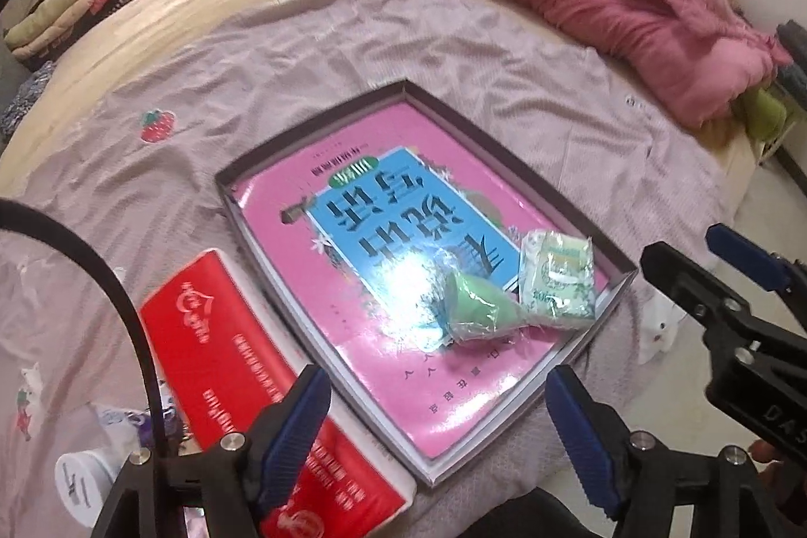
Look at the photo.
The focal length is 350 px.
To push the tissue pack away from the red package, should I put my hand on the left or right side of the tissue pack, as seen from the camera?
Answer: left
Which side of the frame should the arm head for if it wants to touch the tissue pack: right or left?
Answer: right
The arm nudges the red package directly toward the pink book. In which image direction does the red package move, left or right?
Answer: right
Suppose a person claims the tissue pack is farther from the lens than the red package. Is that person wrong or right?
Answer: right
